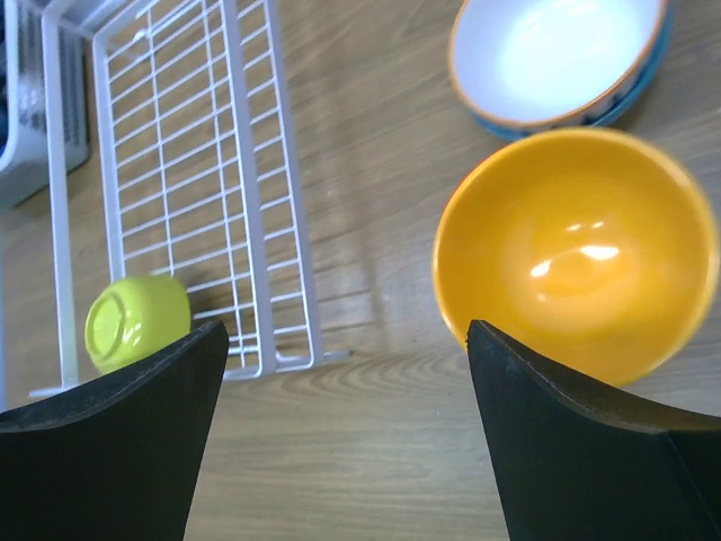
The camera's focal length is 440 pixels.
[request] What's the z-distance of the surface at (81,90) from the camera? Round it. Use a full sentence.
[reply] The z-distance from the camera to the surface at (81,90) is 61 cm.
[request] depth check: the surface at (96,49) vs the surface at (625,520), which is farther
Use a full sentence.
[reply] In terms of distance to the camera, between the surface at (96,49) and the surface at (625,520) the larger belongs to the surface at (96,49).
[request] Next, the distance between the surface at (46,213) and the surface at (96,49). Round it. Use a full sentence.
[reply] The estimated distance from the surface at (96,49) to the surface at (46,213) is 29 cm.
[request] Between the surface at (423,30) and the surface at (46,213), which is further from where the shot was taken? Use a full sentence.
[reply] Between the surface at (46,213) and the surface at (423,30), the greater distance from the camera belongs to the surface at (46,213).
